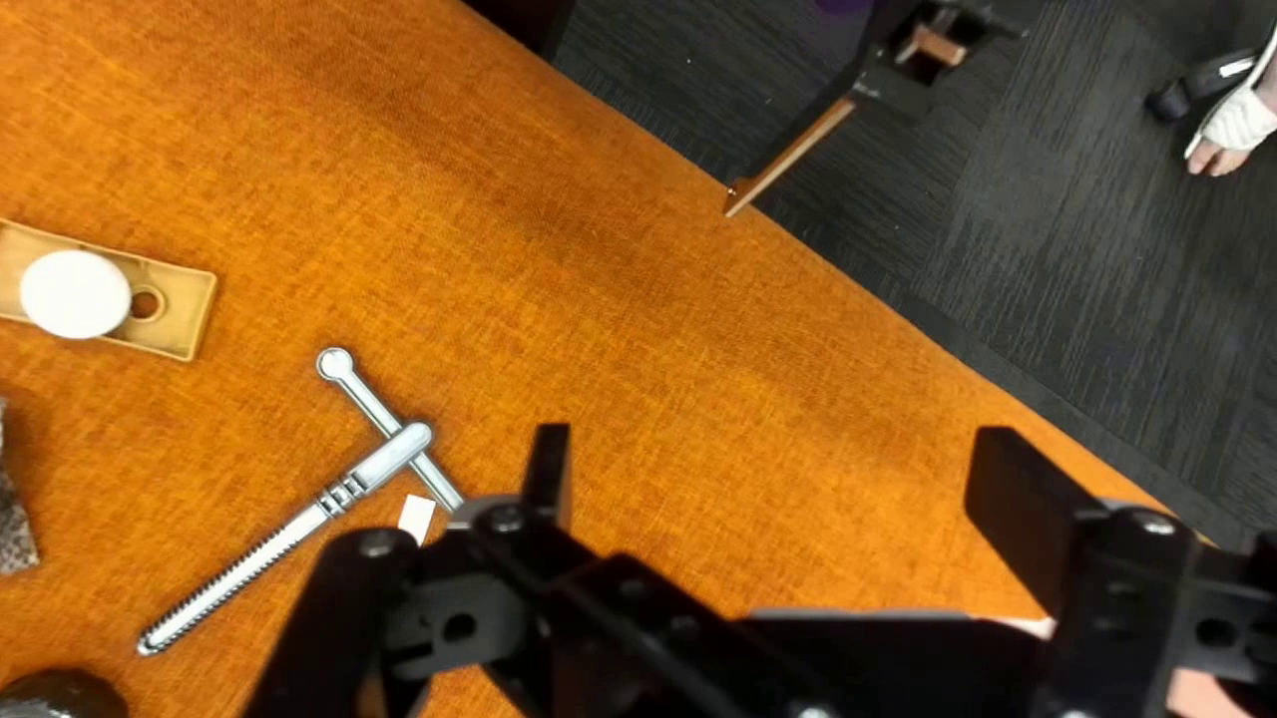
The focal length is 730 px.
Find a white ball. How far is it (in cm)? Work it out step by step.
Position in the image: (77, 295)
Edge pixels: (75, 250), (75, 338)
Span in pixels = 338 - 250 = 88 px
Physical span ≈ 3.9 cm
Depth = focal length · physical span / span in pixels = 730 · 3.9 / 88 = 32.4 cm
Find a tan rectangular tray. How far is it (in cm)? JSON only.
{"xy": [180, 287], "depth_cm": 35.3}
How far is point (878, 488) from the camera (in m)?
0.416
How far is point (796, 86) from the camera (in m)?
0.996
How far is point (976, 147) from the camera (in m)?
1.045
